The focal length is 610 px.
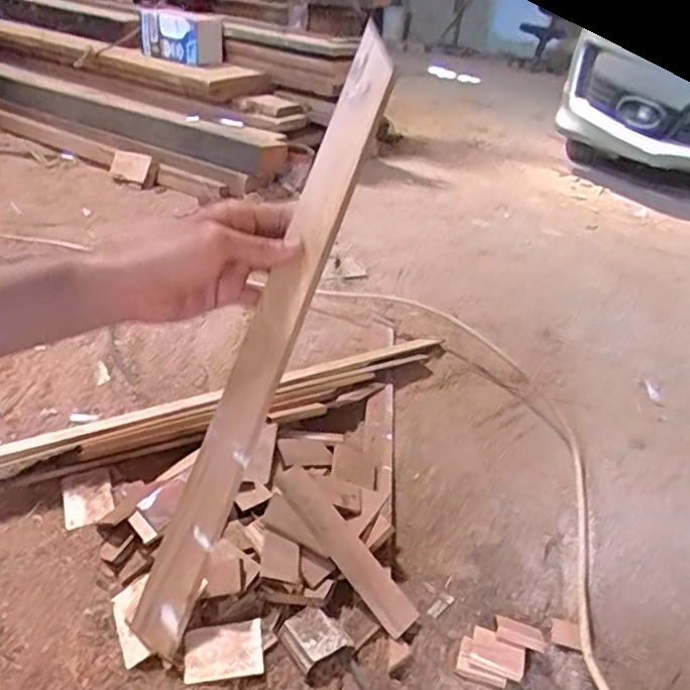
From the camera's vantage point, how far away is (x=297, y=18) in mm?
2154

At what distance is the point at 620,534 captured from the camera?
69.0 centimetres

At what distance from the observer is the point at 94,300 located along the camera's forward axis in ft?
1.344

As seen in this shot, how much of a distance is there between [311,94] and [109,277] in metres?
1.549

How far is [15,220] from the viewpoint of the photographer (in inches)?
54.51

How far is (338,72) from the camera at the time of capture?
5.827ft

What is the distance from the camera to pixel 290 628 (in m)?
0.568

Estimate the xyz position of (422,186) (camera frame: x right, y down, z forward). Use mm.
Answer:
(250, -514, 1986)

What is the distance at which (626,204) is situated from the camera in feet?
5.544

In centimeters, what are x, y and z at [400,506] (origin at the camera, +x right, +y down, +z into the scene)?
(6.6, 19.2, 72.6)

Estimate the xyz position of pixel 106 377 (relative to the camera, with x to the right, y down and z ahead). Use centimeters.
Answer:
(-34.2, 4.7, 87.9)

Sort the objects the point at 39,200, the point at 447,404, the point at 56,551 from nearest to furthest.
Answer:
the point at 56,551 → the point at 447,404 → the point at 39,200

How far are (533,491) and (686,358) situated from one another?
477 millimetres

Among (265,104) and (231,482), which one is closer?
(231,482)

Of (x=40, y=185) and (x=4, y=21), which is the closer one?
(x=40, y=185)

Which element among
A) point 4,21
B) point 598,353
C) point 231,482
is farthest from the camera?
point 4,21

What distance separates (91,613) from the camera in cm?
57.2

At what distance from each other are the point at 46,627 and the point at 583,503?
1.875ft

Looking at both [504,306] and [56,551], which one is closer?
[56,551]

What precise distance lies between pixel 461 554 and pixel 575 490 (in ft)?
0.527

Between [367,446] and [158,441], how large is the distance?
25.8 centimetres

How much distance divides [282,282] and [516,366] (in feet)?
1.754

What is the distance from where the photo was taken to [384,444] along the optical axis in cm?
79.0
